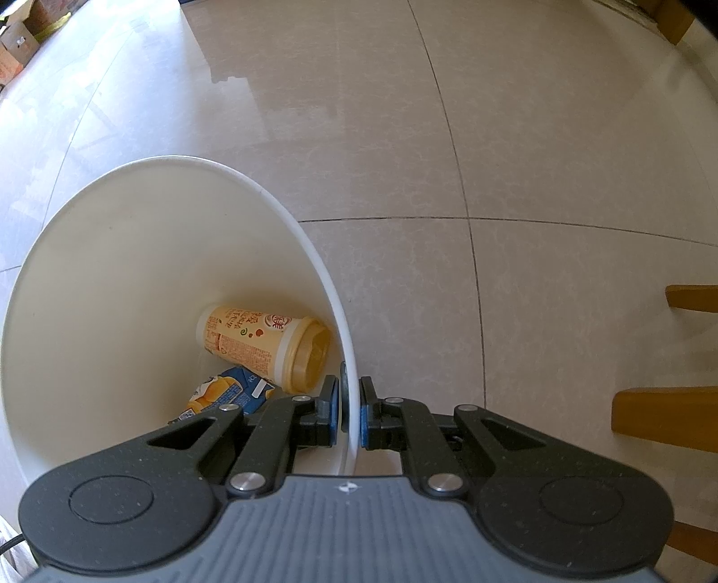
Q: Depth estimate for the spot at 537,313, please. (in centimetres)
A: About 37.9 centimetres
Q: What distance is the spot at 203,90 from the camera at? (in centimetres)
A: About 47.0 centimetres
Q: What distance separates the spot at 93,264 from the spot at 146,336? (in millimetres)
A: About 81 millimetres
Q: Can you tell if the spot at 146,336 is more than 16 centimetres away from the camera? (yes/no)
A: Yes
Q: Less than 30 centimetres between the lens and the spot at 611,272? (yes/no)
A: No
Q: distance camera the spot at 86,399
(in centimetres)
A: About 17.0 centimetres
